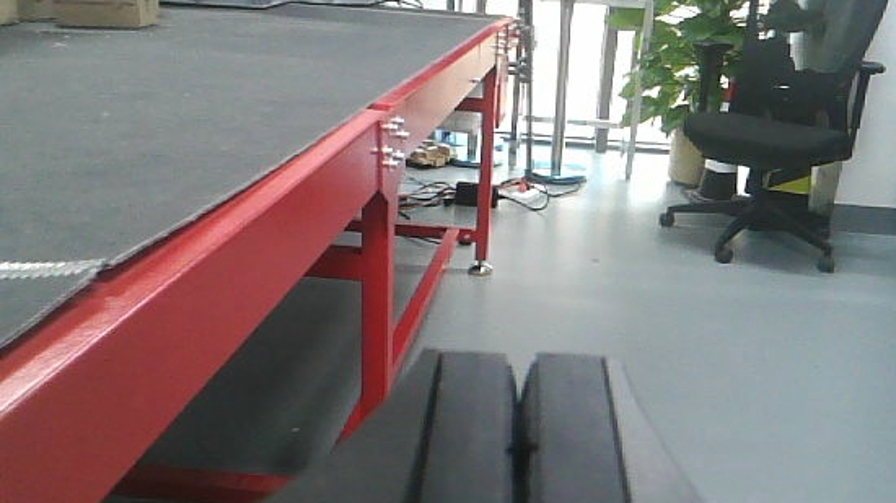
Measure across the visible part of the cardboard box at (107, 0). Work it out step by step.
Real size ≈ 21.1 cm
Endpoints: (52, 0), (157, 0)
Size in pixels = 157 − 52 = 105 px
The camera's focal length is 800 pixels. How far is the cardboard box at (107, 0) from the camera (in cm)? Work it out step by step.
Distance from the camera = focal length × real size ÷ size in pixels = 800 × 21.1 ÷ 105 = 160.8 cm
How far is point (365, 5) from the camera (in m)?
2.755
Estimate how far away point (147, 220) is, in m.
0.560
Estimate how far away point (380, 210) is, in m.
1.119
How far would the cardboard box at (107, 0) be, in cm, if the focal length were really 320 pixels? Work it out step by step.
Distance from the camera = focal length × real size ÷ size in pixels = 320 × 21.1 ÷ 105 = 64.3 cm
